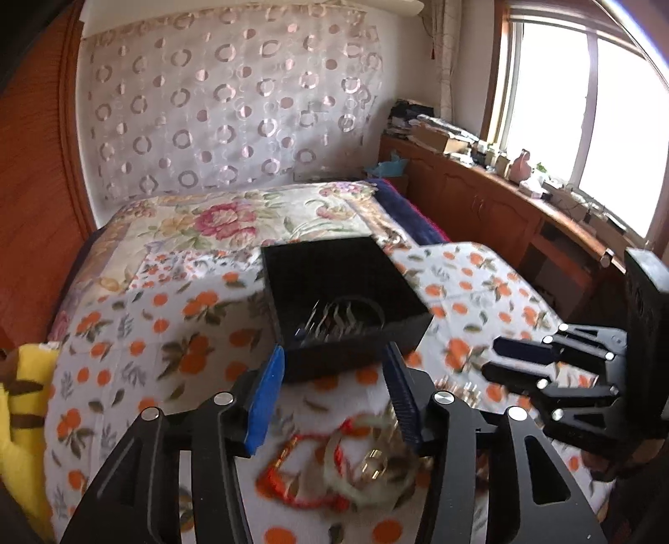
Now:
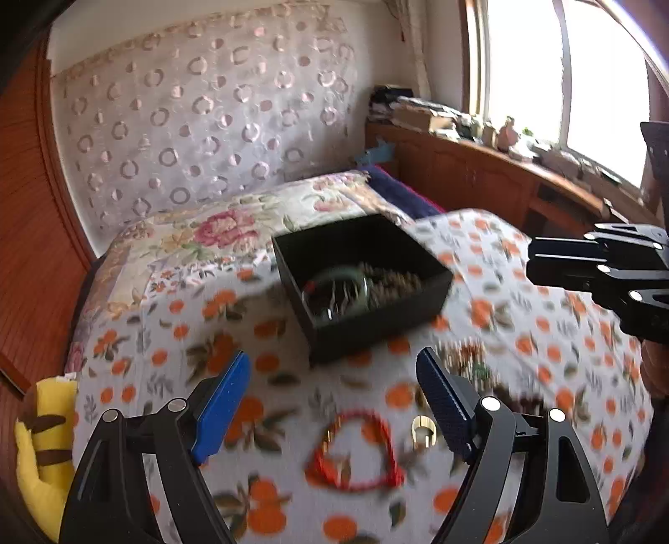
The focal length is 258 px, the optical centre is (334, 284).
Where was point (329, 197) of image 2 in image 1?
[333, 204]
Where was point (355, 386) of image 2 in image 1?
[316, 409]
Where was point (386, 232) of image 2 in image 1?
[373, 259]
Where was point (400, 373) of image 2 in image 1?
[363, 404]
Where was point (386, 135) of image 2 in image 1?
[401, 150]
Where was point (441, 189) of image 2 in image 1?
[446, 212]
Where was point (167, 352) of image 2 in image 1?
[145, 343]
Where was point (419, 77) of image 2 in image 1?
[442, 97]
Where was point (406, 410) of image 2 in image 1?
[362, 440]
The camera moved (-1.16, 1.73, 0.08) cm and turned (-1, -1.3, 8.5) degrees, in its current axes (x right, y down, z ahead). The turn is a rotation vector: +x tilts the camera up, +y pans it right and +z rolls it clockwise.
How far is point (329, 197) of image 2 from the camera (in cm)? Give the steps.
In image 1: (333, 204)
Lens distortion: small
Without the rotation = (333, 204) rotated by (1, 1.3, -8.5) degrees = (327, 200)
Parallax in y = 200 - 197 = 3 px, too small to triangulate
Depth by eye ≈ 110.4 cm
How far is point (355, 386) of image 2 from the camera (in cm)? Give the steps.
In image 1: (316, 409)
Lens distortion: too large to triangulate
Depth by eye ≈ 18.9 cm
